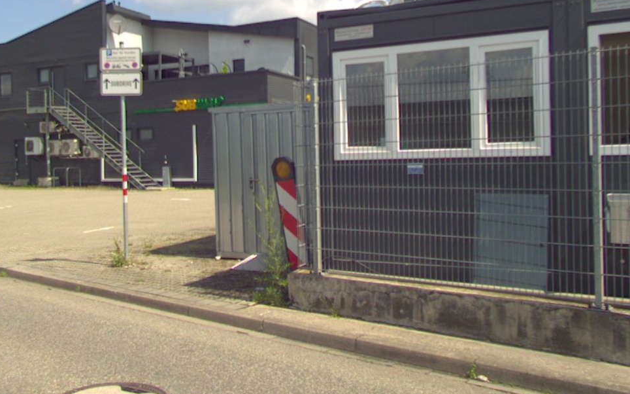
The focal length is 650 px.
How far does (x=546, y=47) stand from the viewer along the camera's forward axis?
19.2 feet

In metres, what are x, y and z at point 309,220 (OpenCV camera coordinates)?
(-0.07, 0.23, 6.91)

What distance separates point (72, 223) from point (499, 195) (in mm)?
13696

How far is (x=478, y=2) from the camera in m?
6.00

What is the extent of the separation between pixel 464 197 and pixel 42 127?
29.7 meters

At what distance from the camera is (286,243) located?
30.1 ft

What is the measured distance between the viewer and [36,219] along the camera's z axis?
59.3ft

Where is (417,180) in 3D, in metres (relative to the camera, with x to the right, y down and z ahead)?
(0.95, -0.16, 6.31)

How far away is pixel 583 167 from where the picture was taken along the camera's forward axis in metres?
5.73

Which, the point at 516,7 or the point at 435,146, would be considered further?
the point at 435,146

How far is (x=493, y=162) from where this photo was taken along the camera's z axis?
603cm

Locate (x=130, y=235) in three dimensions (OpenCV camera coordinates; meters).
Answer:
(-3.88, 0.80, 13.42)

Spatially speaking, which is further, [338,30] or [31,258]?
[31,258]

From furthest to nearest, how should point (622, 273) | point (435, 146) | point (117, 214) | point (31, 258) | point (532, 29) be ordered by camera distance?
point (117, 214), point (31, 258), point (435, 146), point (532, 29), point (622, 273)

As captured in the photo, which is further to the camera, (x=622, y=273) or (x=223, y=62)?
(x=223, y=62)

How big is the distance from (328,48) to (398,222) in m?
1.83

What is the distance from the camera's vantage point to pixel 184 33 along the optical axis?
31.6 meters

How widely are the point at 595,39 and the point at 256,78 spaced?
2175 centimetres

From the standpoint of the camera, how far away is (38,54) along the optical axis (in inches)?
1245

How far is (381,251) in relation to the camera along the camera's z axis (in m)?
6.44

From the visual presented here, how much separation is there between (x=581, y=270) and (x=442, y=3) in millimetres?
2603

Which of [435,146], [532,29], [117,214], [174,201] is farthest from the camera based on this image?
[174,201]

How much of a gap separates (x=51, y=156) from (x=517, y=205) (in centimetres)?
2901
